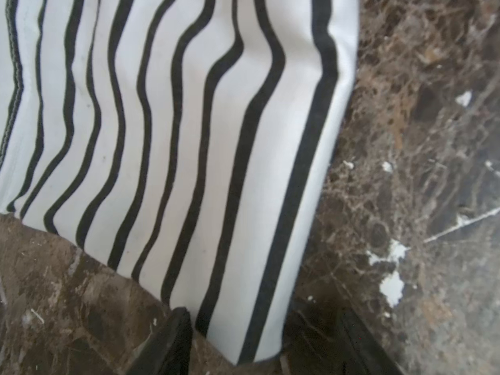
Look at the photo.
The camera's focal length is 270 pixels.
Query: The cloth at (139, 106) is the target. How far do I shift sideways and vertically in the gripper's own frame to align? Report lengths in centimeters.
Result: left: 5.8 centimeters and up: 5.5 centimeters
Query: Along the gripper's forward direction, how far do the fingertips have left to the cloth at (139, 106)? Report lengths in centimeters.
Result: approximately 6.3 centimeters
